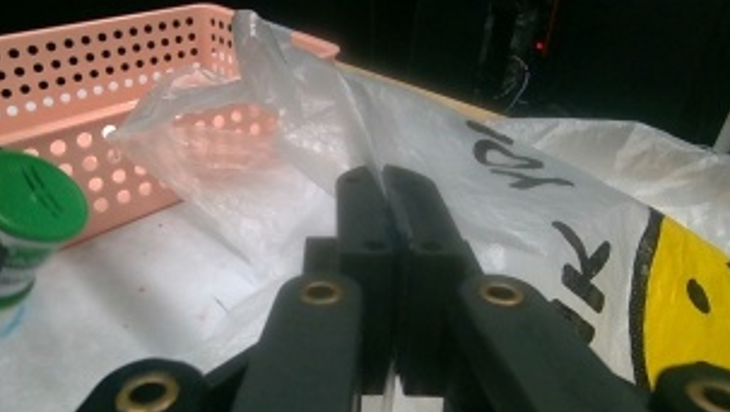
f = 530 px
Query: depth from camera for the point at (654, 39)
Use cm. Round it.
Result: Approximately 161 centimeters.
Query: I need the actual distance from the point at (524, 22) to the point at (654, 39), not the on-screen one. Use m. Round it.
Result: Close to 0.45 meters.
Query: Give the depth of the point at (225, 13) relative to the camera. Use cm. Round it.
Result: Its depth is about 51 centimeters.
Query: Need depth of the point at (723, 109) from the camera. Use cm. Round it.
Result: I'd estimate 148 centimeters.
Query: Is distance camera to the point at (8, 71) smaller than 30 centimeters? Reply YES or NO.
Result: NO
